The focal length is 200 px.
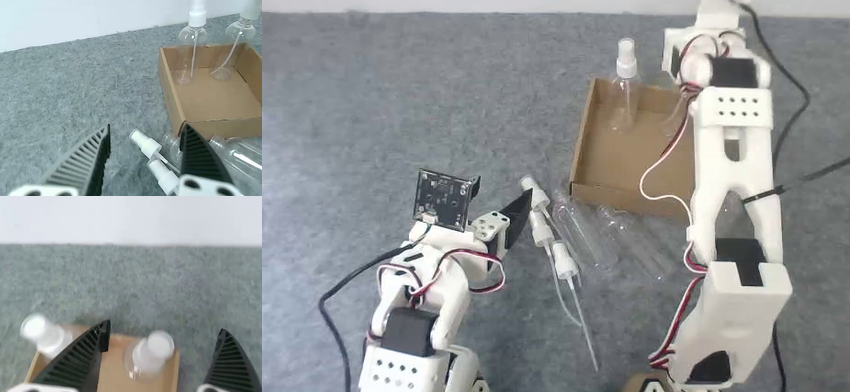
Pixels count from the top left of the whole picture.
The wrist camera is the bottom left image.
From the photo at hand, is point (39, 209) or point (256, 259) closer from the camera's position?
point (39, 209)

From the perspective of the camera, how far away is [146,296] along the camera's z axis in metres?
0.321

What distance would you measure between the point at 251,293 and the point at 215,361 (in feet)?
0.913

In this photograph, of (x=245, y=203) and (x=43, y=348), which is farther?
(x=245, y=203)

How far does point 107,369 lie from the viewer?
265 millimetres

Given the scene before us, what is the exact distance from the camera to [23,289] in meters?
0.328

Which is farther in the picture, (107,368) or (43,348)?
(107,368)

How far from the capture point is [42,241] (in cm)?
34.4

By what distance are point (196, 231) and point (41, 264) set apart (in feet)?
0.885

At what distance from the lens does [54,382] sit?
3.16 inches

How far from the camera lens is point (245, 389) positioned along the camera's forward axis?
0.244 feet

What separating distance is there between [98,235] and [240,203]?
21.5 centimetres

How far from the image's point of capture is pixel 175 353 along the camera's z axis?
226 mm

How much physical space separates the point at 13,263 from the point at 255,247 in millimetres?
430

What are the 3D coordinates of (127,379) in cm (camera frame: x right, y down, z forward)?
(-0.5, 11.2, 25.8)

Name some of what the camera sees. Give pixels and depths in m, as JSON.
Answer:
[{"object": "box", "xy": [116, 363], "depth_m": 0.268}]

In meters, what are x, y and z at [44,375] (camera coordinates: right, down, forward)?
(-0.036, 0.034, 0.082)

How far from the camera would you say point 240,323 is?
0.966ft
